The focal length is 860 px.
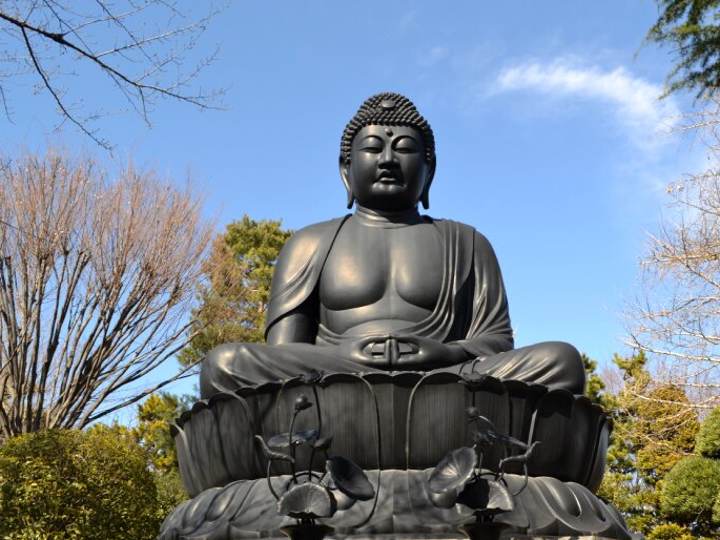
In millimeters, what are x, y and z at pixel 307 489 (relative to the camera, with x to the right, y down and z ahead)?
(-265, 1108, 4322)

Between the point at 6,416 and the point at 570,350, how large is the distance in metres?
8.69

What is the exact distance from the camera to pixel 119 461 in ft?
17.6

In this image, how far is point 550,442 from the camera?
5.75 m

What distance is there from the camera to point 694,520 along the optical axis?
10665 millimetres

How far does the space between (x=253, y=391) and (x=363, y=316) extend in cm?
157

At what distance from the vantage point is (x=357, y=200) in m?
7.98

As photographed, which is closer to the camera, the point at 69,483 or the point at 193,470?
the point at 69,483

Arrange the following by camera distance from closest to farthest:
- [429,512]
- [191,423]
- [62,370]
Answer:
[429,512]
[191,423]
[62,370]

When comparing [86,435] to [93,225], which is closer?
[86,435]

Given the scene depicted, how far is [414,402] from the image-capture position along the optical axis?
5552 millimetres

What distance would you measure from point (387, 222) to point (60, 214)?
6.20 meters

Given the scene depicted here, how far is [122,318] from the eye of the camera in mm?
12870

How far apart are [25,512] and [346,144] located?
4558 mm

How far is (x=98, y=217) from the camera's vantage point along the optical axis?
1256cm

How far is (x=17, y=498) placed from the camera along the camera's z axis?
5010 mm

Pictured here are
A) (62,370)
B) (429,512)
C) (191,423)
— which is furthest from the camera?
(62,370)

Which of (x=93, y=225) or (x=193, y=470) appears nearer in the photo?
(x=193, y=470)

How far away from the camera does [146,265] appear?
13.0 metres

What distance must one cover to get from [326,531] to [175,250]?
9597mm

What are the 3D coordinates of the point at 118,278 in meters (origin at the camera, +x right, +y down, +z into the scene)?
(-3.51, 0.13, 12.69)

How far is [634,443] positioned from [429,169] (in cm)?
1194

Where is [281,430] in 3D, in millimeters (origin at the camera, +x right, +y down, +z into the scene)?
(-524, 1069, 5718)
